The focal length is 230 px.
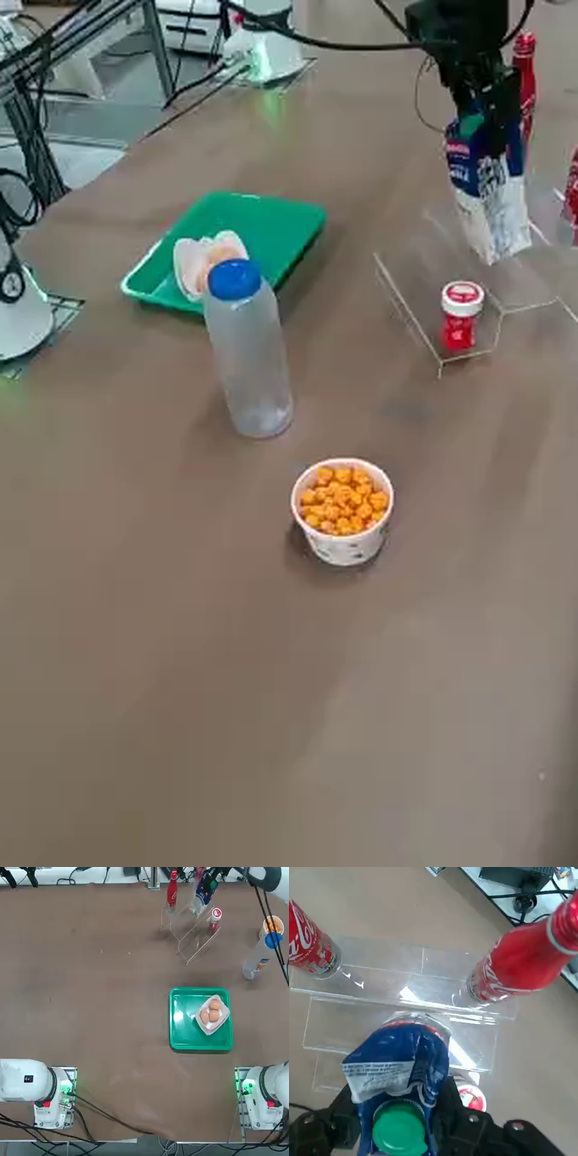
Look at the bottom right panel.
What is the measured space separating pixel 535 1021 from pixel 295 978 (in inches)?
15.99

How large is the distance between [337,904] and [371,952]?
23.2cm

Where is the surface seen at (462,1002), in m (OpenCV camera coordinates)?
(0.036, -0.012, 0.294)

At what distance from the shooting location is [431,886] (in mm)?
453

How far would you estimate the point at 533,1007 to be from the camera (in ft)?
1.484

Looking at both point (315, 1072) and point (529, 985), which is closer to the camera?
point (529, 985)

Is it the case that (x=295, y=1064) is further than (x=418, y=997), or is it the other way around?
(x=295, y=1064)

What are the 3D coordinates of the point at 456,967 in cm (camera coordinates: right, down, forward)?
(2.8, -5.4, 29.2)

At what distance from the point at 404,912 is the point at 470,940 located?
0.449 ft

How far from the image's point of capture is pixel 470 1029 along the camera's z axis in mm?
441

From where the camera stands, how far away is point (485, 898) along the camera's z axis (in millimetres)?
459

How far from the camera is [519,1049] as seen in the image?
1.465ft

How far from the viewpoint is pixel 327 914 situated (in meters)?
0.437

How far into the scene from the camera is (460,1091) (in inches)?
12.76

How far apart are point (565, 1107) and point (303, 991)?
0.485m

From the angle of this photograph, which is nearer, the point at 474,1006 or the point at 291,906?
the point at 291,906

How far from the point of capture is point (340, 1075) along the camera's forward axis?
424 mm

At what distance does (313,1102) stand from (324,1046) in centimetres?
10.7

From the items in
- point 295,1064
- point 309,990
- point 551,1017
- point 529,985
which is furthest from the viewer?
point 551,1017

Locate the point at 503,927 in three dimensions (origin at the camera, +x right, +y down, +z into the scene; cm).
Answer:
(13.3, -16.1, 45.8)

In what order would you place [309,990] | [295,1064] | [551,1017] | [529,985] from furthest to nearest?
[551,1017], [295,1064], [309,990], [529,985]

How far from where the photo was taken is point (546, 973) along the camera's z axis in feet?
0.515

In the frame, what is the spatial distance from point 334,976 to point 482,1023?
0.909 ft
